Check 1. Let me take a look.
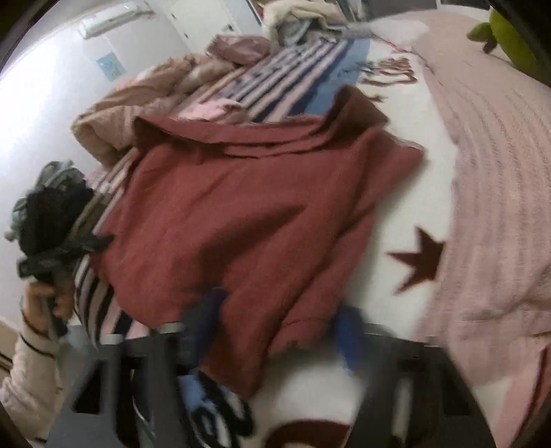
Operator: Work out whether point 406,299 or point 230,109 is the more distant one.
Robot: point 230,109
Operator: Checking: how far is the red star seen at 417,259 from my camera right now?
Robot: approximately 10.3 centimetres
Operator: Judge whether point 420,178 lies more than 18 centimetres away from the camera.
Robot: nope
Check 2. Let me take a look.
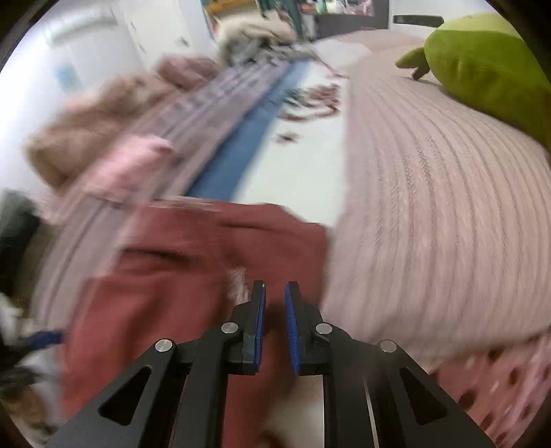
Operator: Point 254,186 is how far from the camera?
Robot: approximately 25.1 centimetres
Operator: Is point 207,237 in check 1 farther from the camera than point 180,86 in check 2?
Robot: nope
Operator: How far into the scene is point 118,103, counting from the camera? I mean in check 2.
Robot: approximately 64.7 centimetres
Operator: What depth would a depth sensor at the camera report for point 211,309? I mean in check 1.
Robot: approximately 9.3 centimetres
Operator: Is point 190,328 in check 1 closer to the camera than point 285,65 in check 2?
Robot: yep
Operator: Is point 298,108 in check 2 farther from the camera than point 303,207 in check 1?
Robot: yep
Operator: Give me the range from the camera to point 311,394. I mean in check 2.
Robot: approximately 10.8 centimetres
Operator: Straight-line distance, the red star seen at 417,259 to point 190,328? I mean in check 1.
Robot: approximately 12.4 centimetres
